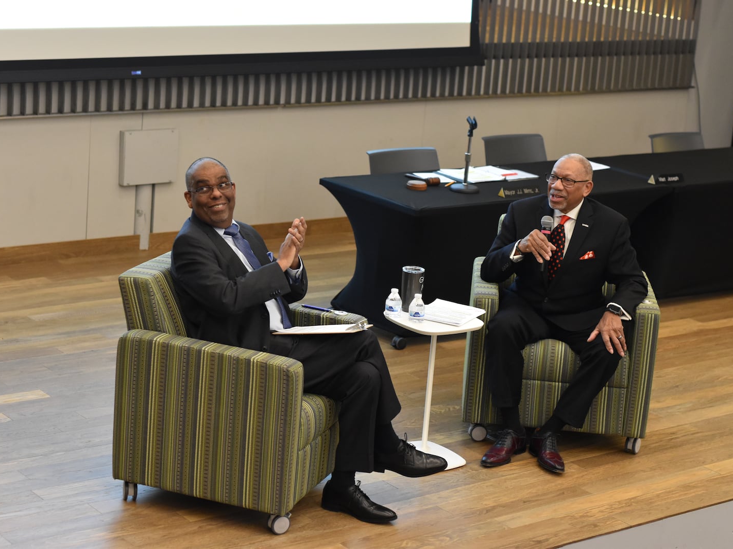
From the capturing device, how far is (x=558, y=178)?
313 inches

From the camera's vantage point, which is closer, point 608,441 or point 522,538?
point 522,538

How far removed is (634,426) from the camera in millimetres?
7845

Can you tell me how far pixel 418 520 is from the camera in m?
6.73

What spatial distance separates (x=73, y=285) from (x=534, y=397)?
4.28 m

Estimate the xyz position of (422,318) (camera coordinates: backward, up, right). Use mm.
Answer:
(-7432, -178, 224)

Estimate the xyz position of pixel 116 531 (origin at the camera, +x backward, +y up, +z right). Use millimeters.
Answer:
(-6316, -880, -853)

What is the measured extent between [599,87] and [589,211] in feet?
27.2

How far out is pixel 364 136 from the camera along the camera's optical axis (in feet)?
46.5

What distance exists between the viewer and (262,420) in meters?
6.20

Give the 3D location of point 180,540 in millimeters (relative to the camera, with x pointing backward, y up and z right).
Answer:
(-6255, -901, -631)

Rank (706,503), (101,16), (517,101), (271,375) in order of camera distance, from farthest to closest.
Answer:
1. (517,101)
2. (101,16)
3. (706,503)
4. (271,375)

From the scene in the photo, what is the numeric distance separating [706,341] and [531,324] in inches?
126

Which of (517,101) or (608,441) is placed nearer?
(608,441)

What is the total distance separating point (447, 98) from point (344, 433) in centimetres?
834

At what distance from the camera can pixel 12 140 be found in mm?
11583

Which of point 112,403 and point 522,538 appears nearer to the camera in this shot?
point 522,538

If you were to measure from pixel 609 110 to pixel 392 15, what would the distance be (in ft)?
10.7

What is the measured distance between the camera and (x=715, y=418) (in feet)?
28.7

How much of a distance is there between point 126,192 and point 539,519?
20.7ft

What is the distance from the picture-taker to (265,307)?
6.77 m

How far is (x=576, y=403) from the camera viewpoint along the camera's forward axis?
765cm

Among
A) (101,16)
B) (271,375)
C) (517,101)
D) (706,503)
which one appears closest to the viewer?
(271,375)
